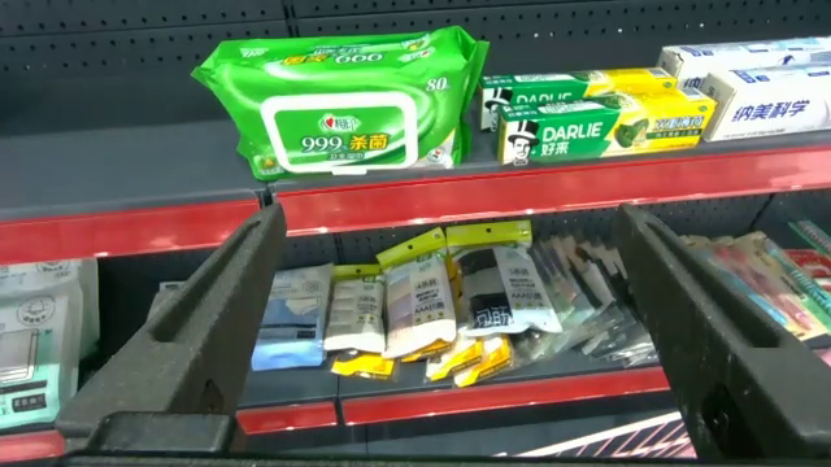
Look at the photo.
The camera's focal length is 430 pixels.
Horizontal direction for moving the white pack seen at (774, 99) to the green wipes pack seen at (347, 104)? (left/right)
Left.
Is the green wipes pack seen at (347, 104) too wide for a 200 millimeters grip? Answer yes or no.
No.
